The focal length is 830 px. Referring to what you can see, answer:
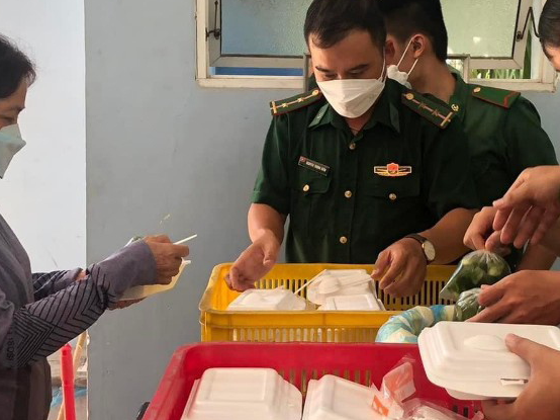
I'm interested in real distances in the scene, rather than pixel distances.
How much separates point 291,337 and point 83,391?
2.72 meters

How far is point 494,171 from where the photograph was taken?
8.27ft

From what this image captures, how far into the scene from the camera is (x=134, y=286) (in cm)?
186

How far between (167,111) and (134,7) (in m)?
0.36

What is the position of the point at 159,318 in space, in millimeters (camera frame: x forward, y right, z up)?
(2949, -413, -369)

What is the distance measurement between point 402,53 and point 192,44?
726mm

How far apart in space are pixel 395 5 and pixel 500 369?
1.80 metres

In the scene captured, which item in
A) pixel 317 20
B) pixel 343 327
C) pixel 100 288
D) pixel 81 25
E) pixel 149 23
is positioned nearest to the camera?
pixel 343 327

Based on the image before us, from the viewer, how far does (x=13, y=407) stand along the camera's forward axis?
5.95 feet

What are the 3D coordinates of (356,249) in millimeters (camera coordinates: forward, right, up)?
(2385, 220, -110)

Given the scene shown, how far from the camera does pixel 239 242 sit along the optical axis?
2.92 m

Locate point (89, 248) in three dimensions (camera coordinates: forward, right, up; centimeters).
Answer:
(289, -64, -13)

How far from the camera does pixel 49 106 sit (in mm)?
3824

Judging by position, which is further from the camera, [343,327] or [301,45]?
[301,45]

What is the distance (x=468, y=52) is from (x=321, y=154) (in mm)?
935

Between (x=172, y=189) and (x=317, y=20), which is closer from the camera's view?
(x=317, y=20)

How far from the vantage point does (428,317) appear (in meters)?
1.28

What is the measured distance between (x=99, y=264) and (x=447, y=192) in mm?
986

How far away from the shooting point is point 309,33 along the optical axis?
2.25 m

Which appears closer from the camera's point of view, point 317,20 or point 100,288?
point 100,288

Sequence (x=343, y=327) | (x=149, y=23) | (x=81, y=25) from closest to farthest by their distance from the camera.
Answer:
(x=343, y=327) → (x=149, y=23) → (x=81, y=25)

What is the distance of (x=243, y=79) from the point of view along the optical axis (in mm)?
2838

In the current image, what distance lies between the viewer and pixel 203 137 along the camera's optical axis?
287cm
